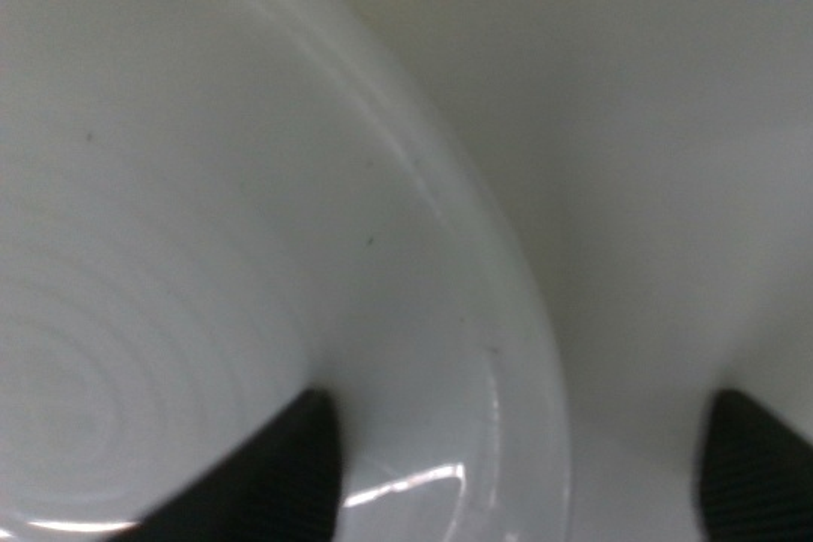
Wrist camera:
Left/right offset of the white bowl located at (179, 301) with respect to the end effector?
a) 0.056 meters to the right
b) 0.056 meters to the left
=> b
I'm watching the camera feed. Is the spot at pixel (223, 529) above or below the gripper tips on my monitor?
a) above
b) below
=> b
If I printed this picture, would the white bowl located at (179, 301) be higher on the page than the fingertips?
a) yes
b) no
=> a
